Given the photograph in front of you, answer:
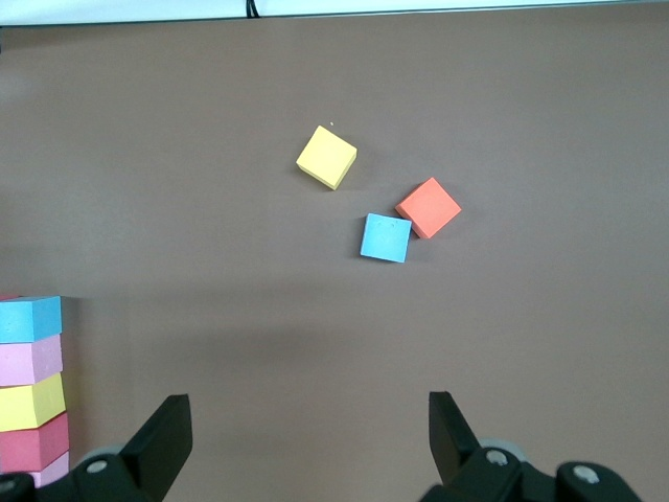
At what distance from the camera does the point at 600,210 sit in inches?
23.82

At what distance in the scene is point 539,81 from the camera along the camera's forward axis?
1.968ft

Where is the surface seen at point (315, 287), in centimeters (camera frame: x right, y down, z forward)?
(-3.3, 5.3, 62.0)

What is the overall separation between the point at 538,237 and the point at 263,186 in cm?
42.4

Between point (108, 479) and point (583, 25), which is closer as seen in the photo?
point (108, 479)

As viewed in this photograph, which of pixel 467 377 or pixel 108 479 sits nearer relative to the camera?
pixel 108 479

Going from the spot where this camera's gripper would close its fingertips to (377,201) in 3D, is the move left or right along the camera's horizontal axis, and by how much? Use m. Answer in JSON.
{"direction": "right", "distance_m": 0.073}

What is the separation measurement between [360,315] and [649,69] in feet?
1.854

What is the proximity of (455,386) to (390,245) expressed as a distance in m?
0.249

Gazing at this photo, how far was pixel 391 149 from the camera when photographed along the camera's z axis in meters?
0.609

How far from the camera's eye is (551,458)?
620 mm

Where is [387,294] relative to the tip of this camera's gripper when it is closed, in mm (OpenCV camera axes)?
(87, 4, 454)

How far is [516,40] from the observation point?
1.962 ft

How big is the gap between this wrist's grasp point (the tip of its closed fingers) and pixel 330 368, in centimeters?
47.5

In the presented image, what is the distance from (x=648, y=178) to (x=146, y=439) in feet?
2.404

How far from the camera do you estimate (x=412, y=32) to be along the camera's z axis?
601 mm

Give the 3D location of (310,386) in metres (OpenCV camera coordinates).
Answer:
(-0.040, 0.207, 0.625)

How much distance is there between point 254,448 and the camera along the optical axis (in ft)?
2.070

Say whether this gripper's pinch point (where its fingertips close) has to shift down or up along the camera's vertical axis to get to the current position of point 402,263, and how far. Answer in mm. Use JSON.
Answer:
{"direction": "up", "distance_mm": 44}

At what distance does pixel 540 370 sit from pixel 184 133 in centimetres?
65.6

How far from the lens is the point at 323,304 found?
621mm

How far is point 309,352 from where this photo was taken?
2.046 feet

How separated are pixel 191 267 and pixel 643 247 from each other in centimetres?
68.8

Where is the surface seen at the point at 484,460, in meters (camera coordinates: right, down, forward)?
(0.038, 0.054, 0.104)
